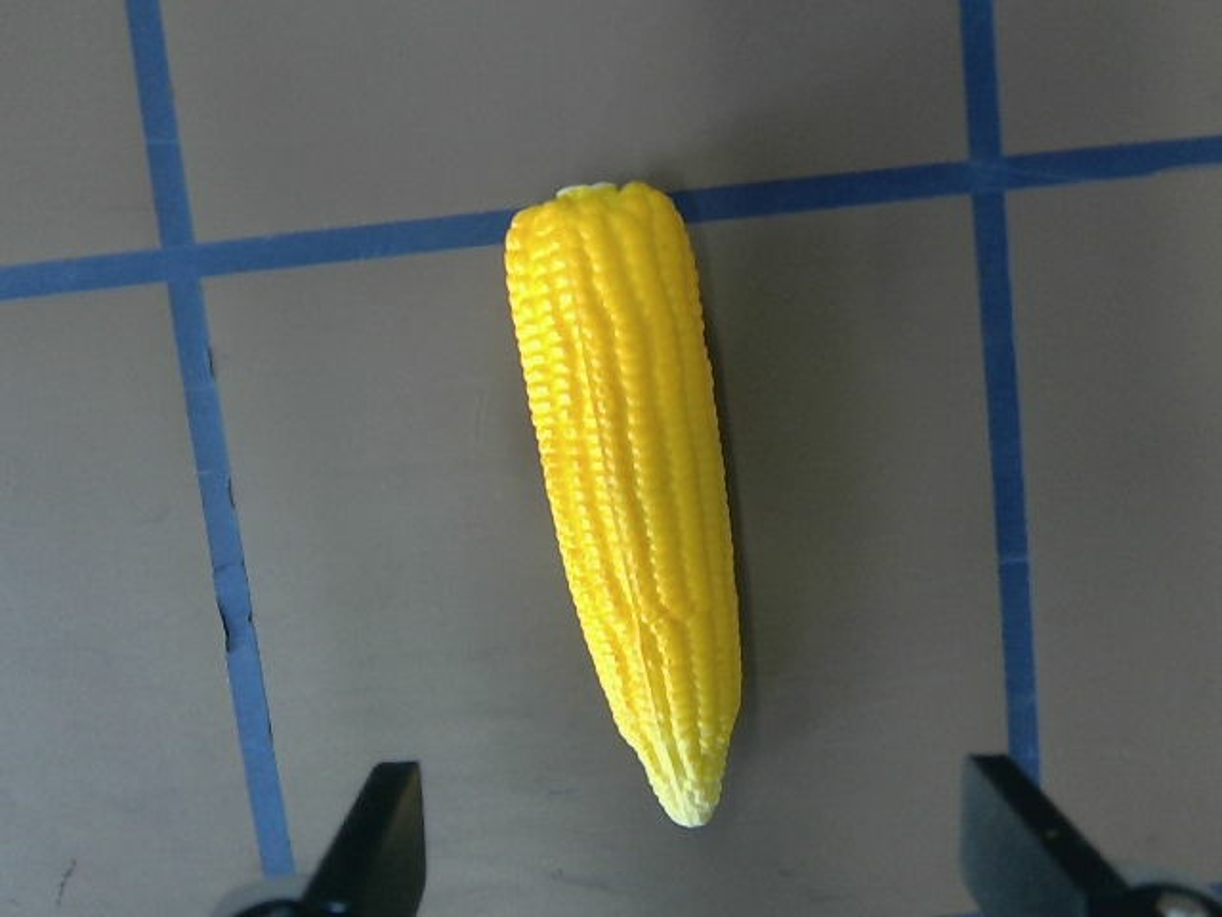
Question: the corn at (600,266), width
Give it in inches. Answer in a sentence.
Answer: The corn at (600,266) has a width of 1.8 in.

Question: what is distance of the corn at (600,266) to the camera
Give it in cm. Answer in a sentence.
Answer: The corn at (600,266) has a depth from the camera of 21.8 cm.

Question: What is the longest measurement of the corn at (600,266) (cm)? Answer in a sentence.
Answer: The physical length of the corn at (600,266) comes to roughly 18.0 cm.

